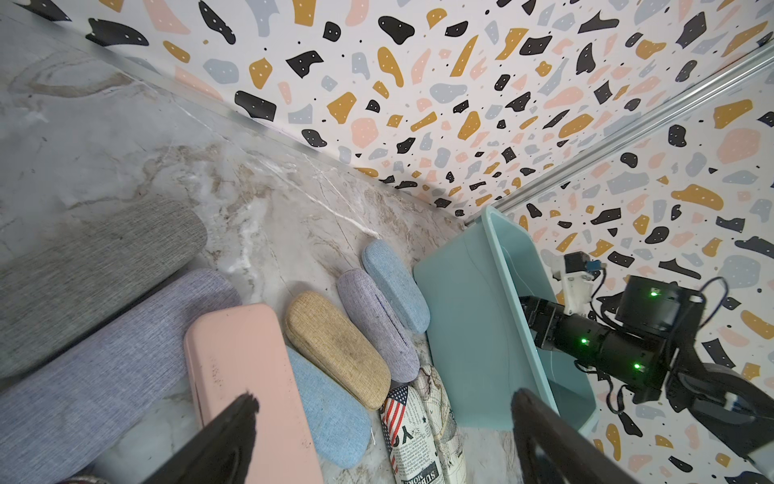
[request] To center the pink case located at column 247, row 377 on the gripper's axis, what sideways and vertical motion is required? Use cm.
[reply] Left 10 centimetres; down 9 centimetres.
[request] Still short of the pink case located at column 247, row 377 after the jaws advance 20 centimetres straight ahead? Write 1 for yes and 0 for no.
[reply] 0
